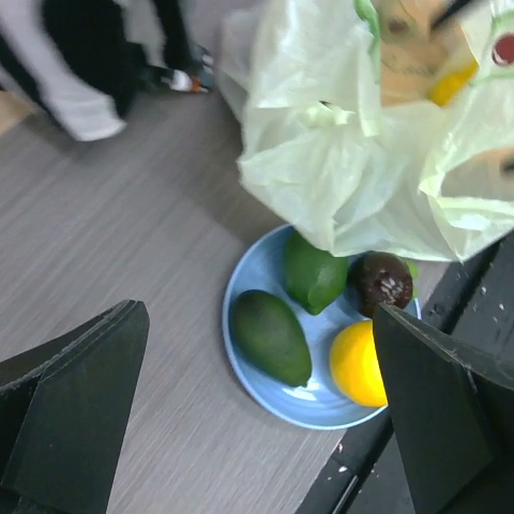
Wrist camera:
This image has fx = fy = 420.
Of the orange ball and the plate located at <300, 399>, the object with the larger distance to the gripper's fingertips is the plate.
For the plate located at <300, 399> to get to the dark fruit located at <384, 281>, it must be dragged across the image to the right.
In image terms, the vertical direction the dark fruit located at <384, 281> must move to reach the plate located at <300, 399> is down.
